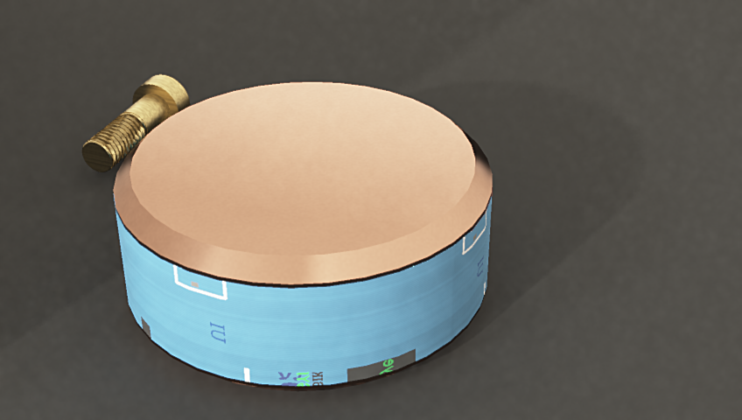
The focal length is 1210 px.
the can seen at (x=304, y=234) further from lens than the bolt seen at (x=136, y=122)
no

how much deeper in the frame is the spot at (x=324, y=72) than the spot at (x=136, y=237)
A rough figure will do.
14cm, approximately.

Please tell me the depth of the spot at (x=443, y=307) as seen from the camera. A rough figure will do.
Its depth is about 26cm.

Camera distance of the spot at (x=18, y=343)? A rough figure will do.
27cm, roughly.

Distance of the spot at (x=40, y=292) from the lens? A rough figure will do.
I'd say 29cm.

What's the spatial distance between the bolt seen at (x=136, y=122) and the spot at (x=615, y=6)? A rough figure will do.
Looks like 19cm.

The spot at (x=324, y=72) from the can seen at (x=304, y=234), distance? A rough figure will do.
~15cm

